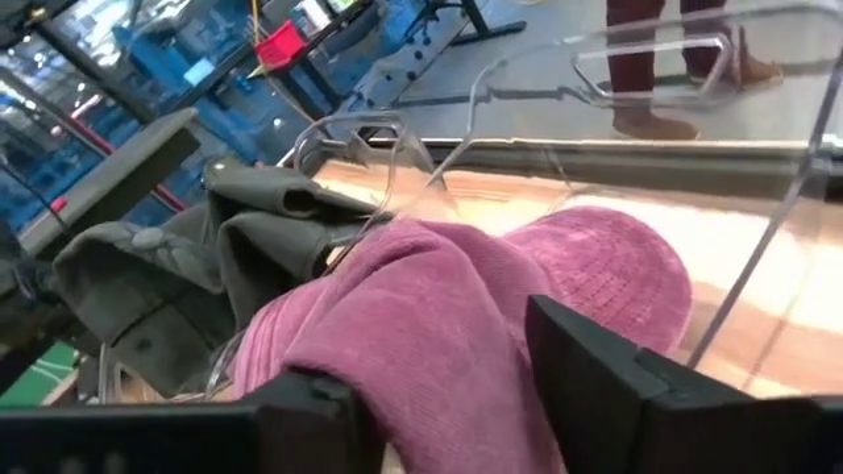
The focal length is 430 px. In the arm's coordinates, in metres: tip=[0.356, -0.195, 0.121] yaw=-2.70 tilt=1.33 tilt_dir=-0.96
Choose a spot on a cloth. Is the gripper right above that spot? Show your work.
Cloth: pixel (405, 324)
Spot straight below the gripper: (470, 311)
Gap right in the image ≈ -0.003 m
Gap up in the image ≈ -0.020 m
Image right, in the arm's axes = (cos(yaw), sin(yaw)) = (cos(-2.70), sin(-2.70)) = (-0.904, -0.427)
Image up, in the arm's axes = (-sin(yaw), cos(yaw)) = (0.427, -0.904)
Move = gap right × image right + gap up × image up = -0.003 × (-0.904, -0.427) + (-0.020) × (0.427, -0.904) = (-0.006, 0.019) m
New position = tip + move = (0.356, -0.195) + (-0.006, 0.019) = (0.350, -0.176) m
Distance to move = √((-0.006)² + 0.019²) = 0.01992 m
Lined up (within 0.02 m)? 0.01992 < 0.02, so yes
